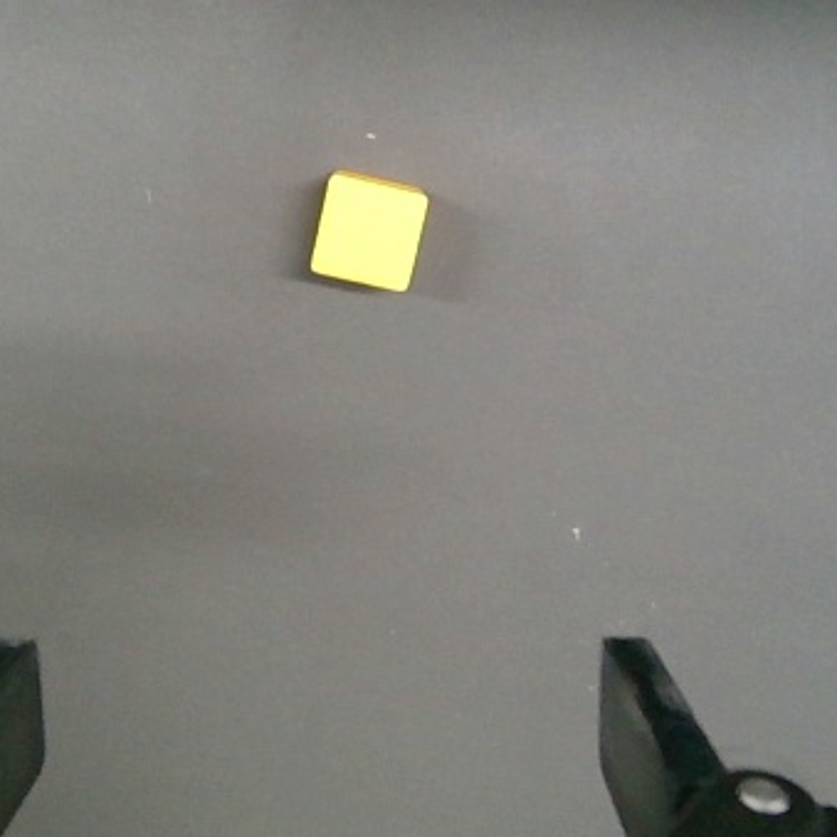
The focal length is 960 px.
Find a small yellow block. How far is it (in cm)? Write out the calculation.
Position in the image: (371, 218)
Endpoints: (359, 281), (381, 180)
Span in pixels = sqrt((381 - 359)^2 + (281 - 180)^2) = 103 px
Real span: about 5.1 cm
Depth = focal length * real span / span in pixels = 960 * 5.1 / 103 = 47.5 cm
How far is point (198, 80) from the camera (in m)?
0.510
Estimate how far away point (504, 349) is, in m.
0.540
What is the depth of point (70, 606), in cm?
57.3
